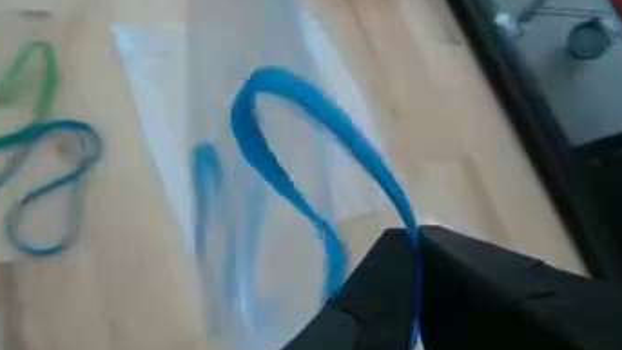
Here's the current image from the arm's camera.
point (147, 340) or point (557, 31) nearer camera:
point (147, 340)
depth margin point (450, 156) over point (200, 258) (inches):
3.7
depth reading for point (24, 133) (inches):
12.8
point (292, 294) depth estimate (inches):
13.0
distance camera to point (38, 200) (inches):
12.2
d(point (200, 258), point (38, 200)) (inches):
3.4
